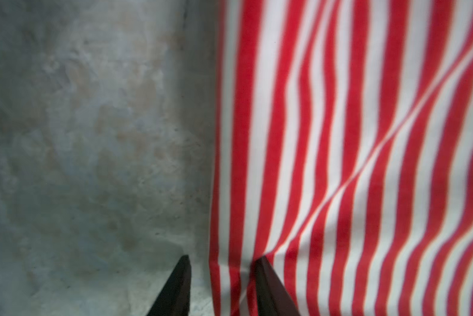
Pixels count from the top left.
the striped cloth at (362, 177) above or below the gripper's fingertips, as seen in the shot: Above
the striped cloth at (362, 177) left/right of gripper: Right
